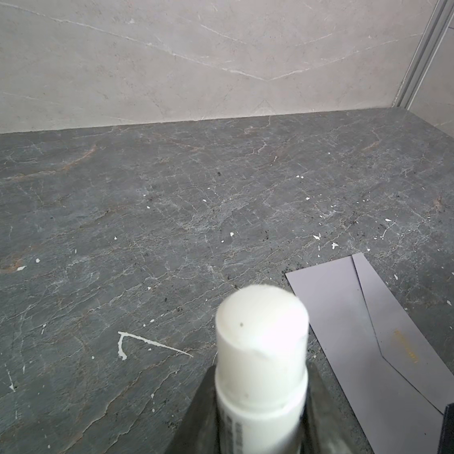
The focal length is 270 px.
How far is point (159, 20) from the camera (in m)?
0.44
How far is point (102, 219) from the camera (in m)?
0.33
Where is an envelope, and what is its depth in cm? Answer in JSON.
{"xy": [396, 378], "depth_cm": 24.5}
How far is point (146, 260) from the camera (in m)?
0.30
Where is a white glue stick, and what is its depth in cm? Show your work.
Location: (248, 450)
Opposite edges: (215, 384), (306, 385)
Apparent size = √((306 − 215)² + (385 − 384)²) = 91 px
Actual size ≈ 2.3 cm
Distance from the camera = focal length × actual size ÷ apparent size = 270 × 2.3 ÷ 91 = 6.8 cm
